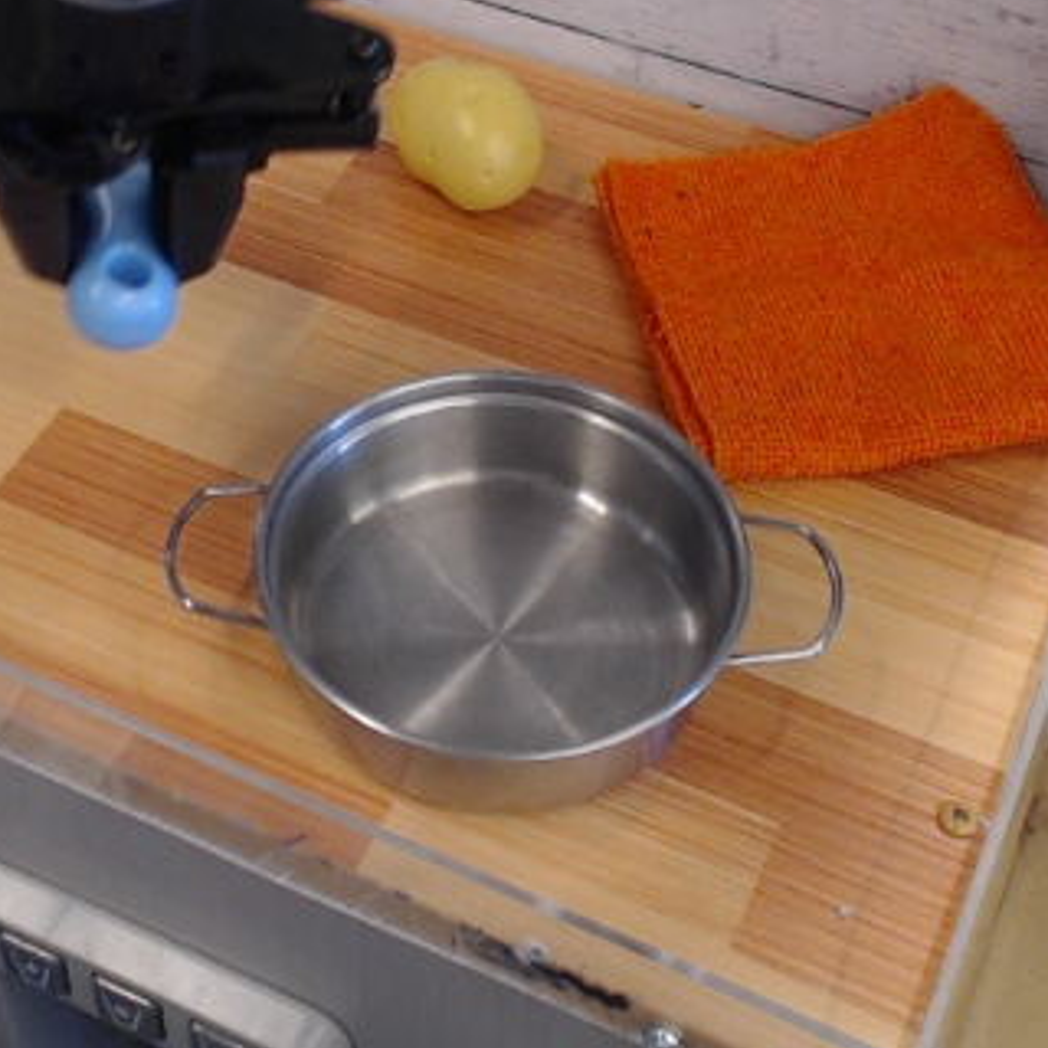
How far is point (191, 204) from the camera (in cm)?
39.0
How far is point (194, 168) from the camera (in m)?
0.378
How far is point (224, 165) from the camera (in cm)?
37.8
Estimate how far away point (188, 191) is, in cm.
38.5
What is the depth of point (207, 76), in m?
0.365
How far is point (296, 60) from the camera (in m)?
0.369
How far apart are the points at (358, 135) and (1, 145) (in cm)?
6.9
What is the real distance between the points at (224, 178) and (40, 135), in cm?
3.5
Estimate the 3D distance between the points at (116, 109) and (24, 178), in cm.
2.6
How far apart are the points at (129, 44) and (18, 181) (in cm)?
4.5
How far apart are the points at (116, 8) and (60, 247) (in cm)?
9.2
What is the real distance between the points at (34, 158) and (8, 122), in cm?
0.9
